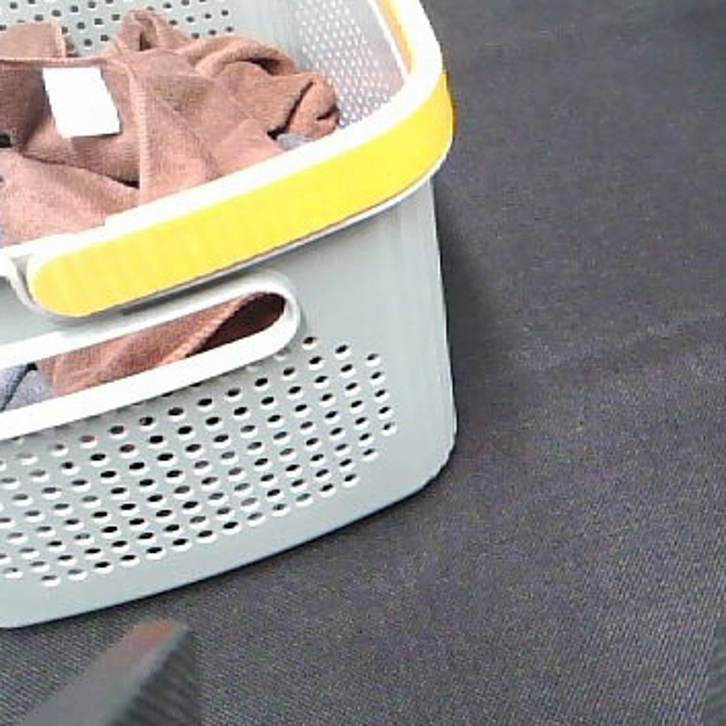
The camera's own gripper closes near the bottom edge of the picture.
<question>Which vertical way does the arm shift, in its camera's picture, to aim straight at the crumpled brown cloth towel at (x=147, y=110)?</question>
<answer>up</answer>
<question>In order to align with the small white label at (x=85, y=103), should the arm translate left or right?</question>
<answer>left</answer>
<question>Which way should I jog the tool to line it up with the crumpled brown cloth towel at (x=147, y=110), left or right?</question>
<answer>left</answer>
